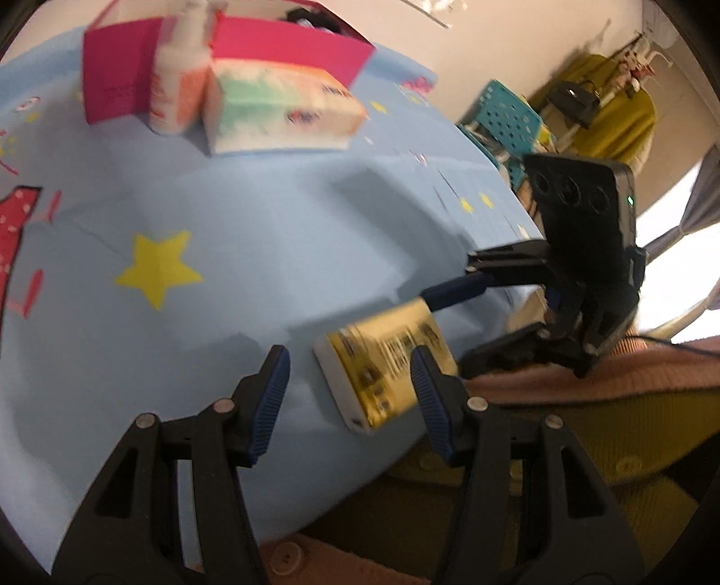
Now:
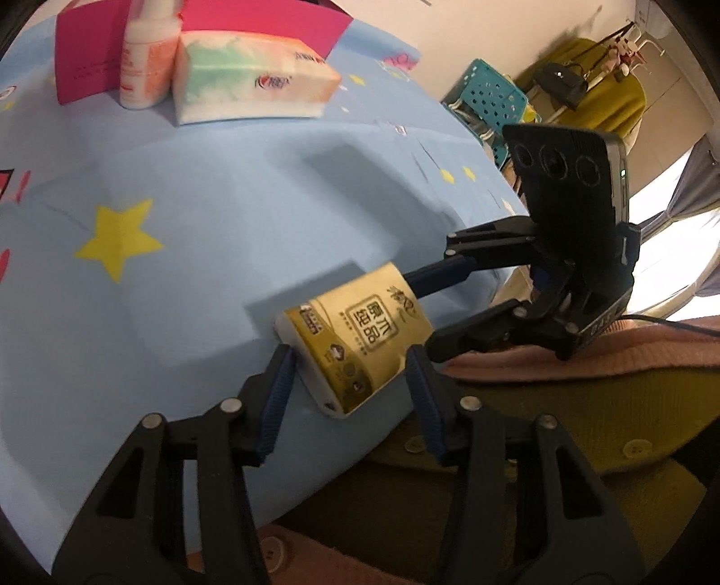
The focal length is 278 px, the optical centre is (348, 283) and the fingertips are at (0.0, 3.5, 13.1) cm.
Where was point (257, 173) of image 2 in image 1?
[289, 206]
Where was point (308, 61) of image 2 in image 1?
[335, 96]
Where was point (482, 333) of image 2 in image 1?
[509, 353]
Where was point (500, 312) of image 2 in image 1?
[524, 334]
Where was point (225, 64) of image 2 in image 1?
[257, 98]
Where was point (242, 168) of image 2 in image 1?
[275, 202]
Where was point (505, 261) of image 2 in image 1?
[521, 280]
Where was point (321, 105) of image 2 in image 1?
[348, 138]
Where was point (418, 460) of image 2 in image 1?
[430, 475]
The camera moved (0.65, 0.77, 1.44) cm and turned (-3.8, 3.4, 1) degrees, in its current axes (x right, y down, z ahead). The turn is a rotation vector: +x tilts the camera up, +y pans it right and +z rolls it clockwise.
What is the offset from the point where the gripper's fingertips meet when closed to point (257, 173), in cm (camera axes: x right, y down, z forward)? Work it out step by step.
Match in image 1: (289, 206)
Lens distortion: too large to triangulate
Depth ≈ 16.4 cm
Right of the camera ≈ -6.0 cm
Down from the camera ≈ -7.2 cm
From the fingertips = (right, down, depth) − fingertips = (-6.0, -7.2, 16.4) − (0.0, 3.5, 13.1) = (-6.0, -10.7, 3.3) cm
Between the fingers? no
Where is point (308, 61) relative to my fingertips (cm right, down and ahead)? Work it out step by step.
Match in image 1: (335, 96)
Lens distortion: too large to triangulate
Depth ≈ 16.4 cm
Right of the camera ≈ -3.2 cm
Down from the camera ≈ -17.3 cm
From the fingertips = (right, down, depth) − fingertips = (-3.2, -17.3, 16.4) − (0.0, 3.5, 13.1) = (-3.2, -20.8, 3.3) cm
Between the fingers? no
